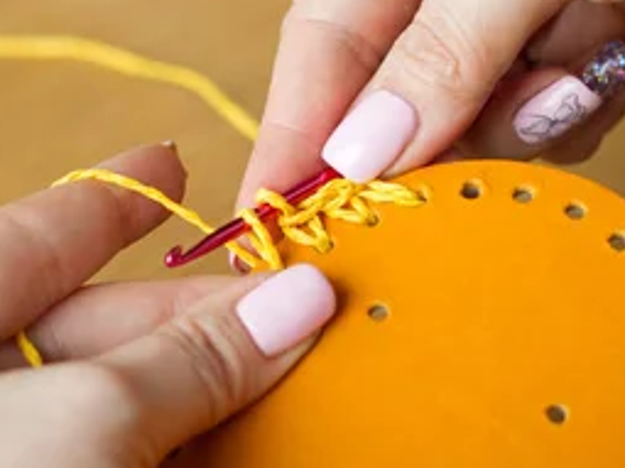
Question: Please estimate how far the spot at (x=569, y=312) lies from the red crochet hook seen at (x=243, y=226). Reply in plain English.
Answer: The straight-line distance between the spot at (x=569, y=312) and the red crochet hook seen at (x=243, y=226) is 5 cm.

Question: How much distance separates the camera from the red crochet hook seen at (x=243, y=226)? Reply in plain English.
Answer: The range from the camera to the red crochet hook seen at (x=243, y=226) is 35 cm.

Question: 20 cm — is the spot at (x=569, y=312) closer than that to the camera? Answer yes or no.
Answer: No.

